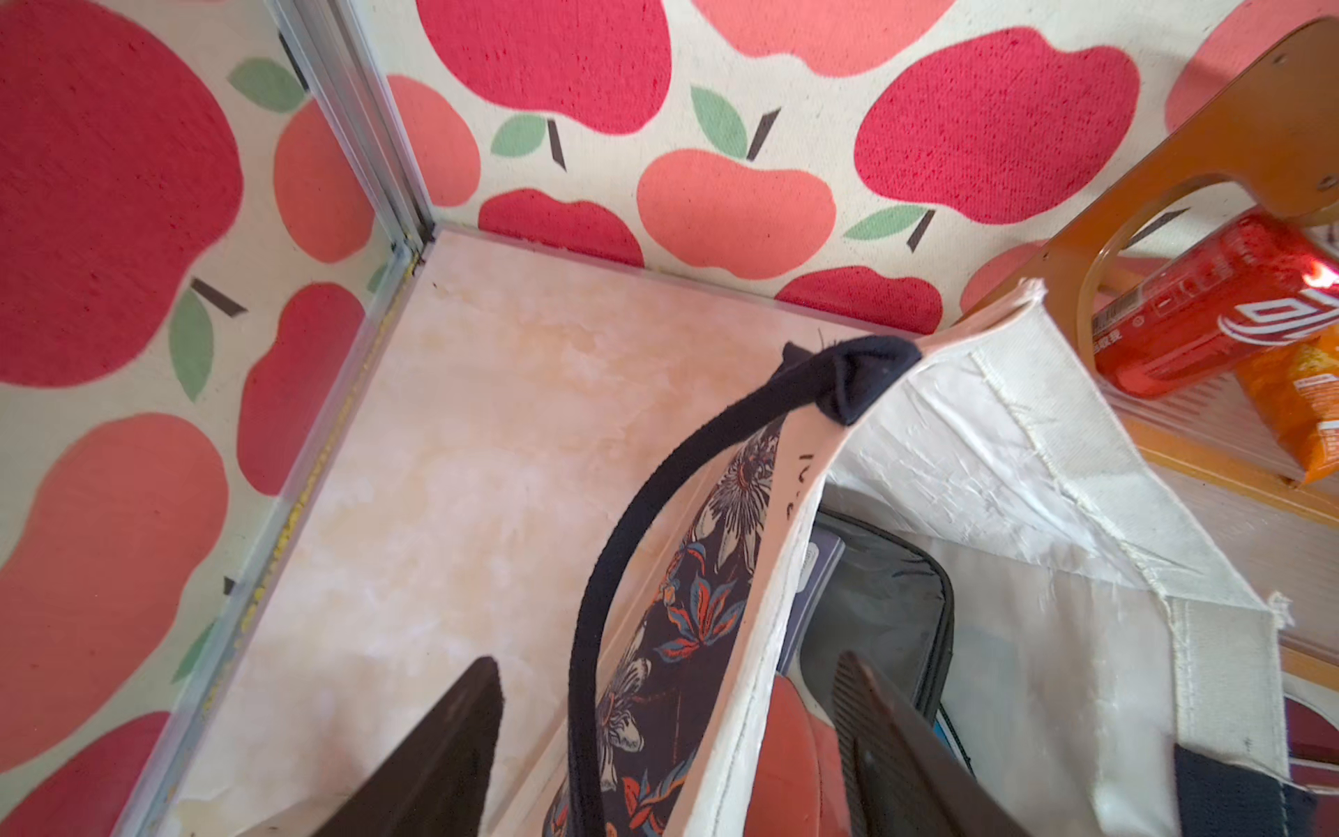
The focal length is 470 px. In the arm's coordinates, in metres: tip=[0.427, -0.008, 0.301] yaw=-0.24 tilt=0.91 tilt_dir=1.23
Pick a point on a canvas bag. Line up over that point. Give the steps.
Canvas bag: pixel (959, 437)
Spot straight below the gripper: (612, 654)
Offset right in the image ~ 0.154 m
Offset up in the image ~ 0.088 m
Image right, in the arm's axes = (cos(yaw), sin(yaw)) = (cos(-0.24), sin(-0.24)) = (0.971, -0.238)
Image up, in the arm's axes = (-sin(yaw), cos(yaw)) = (0.238, 0.971)
Move = offset right * image right + offset up * image up = 0.154 * (0.971, -0.238) + 0.088 * (0.238, 0.971) = (0.170, 0.049) m
Goal = tip + move = (0.427, -0.008) + (0.170, 0.049) = (0.597, 0.041) m
Distance to move = sqrt(0.170**2 + 0.049**2) = 0.177 m
Lined up before the move (within 0.02 m)? 0.177 >= 0.02, so no
